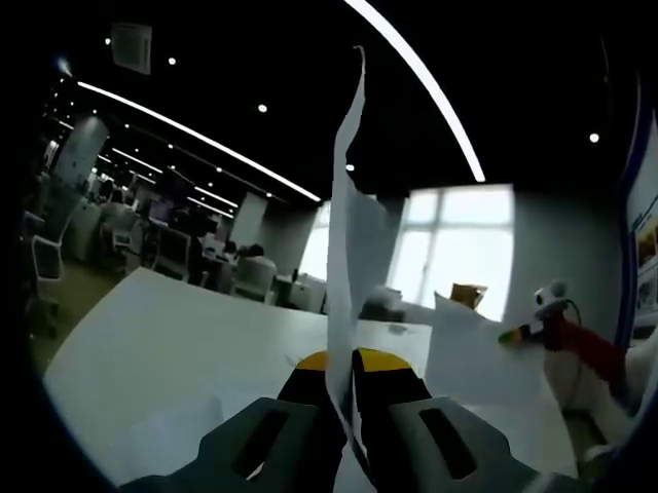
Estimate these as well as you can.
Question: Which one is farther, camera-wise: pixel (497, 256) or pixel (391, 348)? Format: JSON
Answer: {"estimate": "pixel (497, 256)"}

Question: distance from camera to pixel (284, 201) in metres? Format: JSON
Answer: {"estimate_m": 6.17}

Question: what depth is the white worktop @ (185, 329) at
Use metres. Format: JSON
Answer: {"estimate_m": 0.34}

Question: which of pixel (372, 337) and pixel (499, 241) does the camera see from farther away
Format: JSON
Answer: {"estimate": "pixel (499, 241)"}

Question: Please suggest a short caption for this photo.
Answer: Gripper holding a thin white sheet in an office

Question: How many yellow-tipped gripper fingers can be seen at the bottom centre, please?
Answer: Two fingers

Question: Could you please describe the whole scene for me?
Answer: A gripper holds a thin, white, sheet-like item upright above a pale table in a dim, open-plan office. Desks, chairs and a few seated people are in the background on the left, with bright windows behind the table. On the right, there is a red and white arm-like device near another pale sheet.

